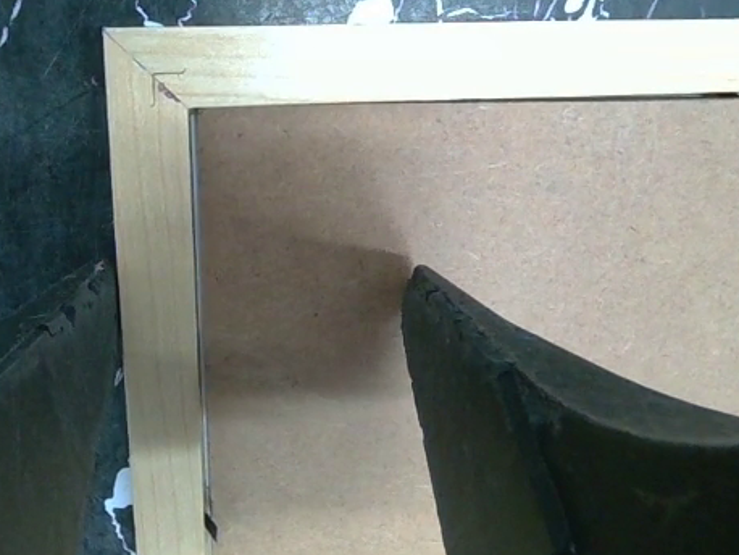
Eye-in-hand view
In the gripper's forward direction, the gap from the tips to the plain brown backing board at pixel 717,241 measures 0.9 cm.
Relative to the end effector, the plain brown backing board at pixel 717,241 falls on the right.
